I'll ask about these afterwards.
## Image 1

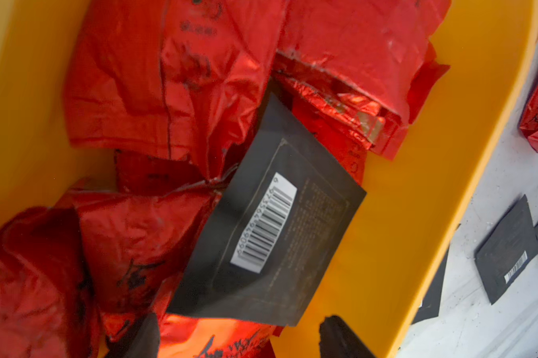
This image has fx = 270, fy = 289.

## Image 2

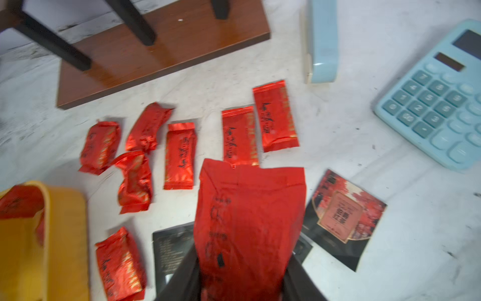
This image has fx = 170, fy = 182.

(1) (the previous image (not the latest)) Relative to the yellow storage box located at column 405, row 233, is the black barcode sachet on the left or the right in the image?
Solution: Left.
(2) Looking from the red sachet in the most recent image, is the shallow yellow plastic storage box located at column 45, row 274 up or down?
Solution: Down.
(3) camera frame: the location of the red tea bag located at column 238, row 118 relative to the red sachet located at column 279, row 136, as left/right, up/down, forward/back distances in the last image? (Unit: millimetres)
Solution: Left: 63 mm, up: 28 mm, forward: 21 mm.
